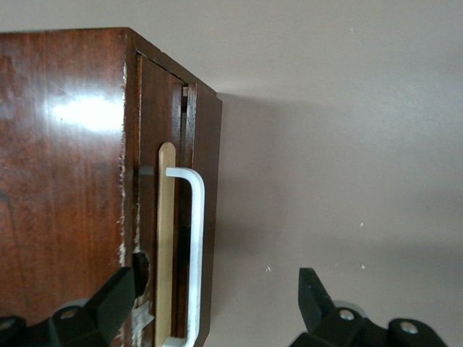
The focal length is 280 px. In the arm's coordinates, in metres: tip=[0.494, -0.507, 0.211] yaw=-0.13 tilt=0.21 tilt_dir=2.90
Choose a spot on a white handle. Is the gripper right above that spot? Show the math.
White handle: pixel (190, 175)
Where the gripper would land: (260, 211)
Error right in the picture ≈ -0.037 m
Error up in the picture ≈ 0.060 m
Picture right, in the arm's axes = (cos(yaw), sin(yaw)) = (cos(-0.13), sin(-0.13)) = (0.992, -0.130)
Picture up, in the arm's axes = (-sin(yaw), cos(yaw)) = (0.130, 0.992)
Move = error right × picture right + error up × picture up = -0.037 × (0.992, -0.130) + 0.060 × (0.130, 0.992) = (-0.029, 0.064) m
Goal = tip + move = (0.494, -0.507) + (-0.029, 0.064) = (0.465, -0.443) m
Length of the move = √((-0.029)² + 0.064²) = 0.070 m
Lined up (within 0.02 m)? 0.070 ≥ 0.02, so no
